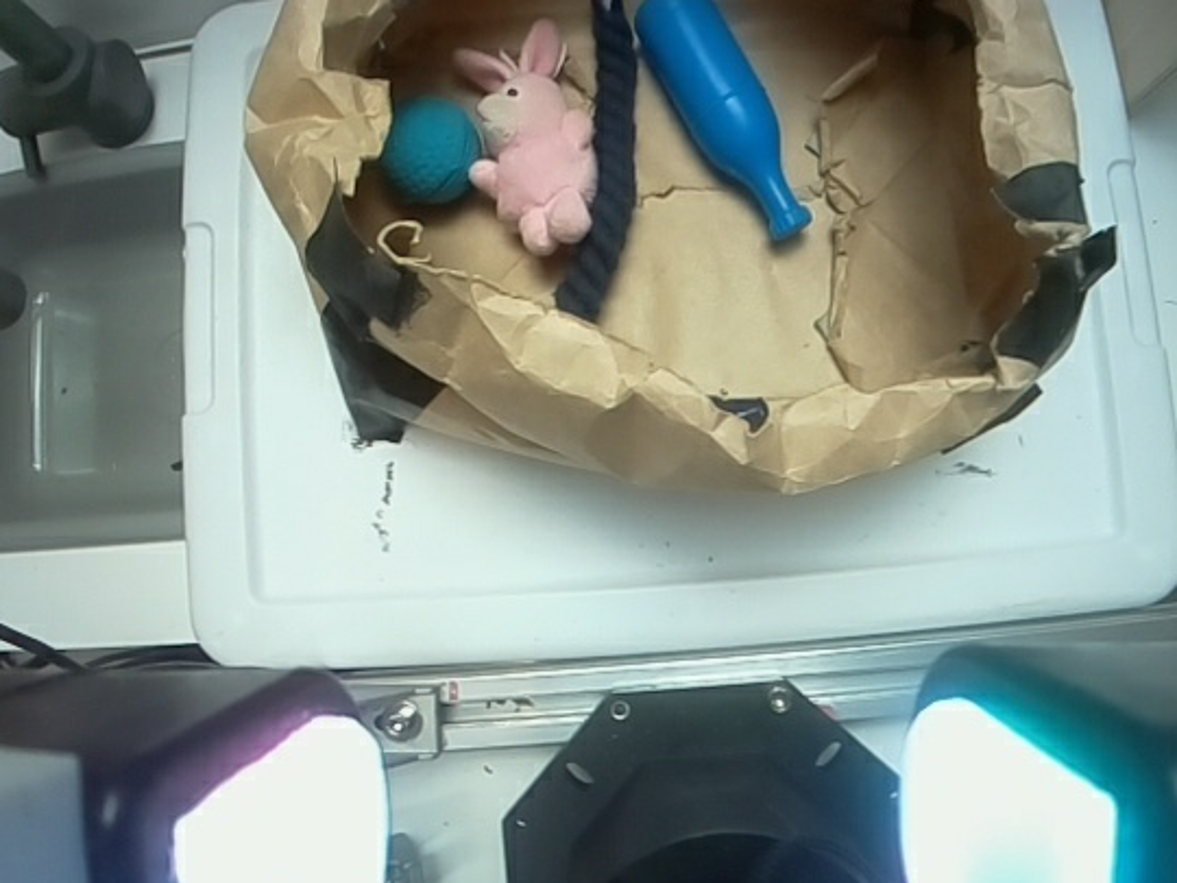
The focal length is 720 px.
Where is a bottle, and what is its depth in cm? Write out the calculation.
Position in the image: (720, 99)
Edge pixels: (689, 133), (764, 89)
Size in pixels = √((764 − 689)² + (133 − 89)²) = 87 px
Actual size ≈ 3.4 cm
Depth = focal length × actual size ÷ size in pixels = 720 × 3.4 ÷ 87 = 28.1 cm
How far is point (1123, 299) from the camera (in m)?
0.30
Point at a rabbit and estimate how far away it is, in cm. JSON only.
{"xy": [532, 138], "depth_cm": 26.7}
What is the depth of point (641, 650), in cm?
29.4
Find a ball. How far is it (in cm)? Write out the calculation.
Position in the image: (430, 149)
Edge pixels: (418, 201), (448, 98)
Size in pixels = √((448 − 418)² + (201 − 98)²) = 107 px
Actual size ≈ 4.1 cm
Depth = focal length × actual size ÷ size in pixels = 720 × 4.1 ÷ 107 = 27.6 cm
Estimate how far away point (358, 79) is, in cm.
20.5
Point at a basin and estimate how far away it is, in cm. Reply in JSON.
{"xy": [90, 363], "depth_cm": 31.9}
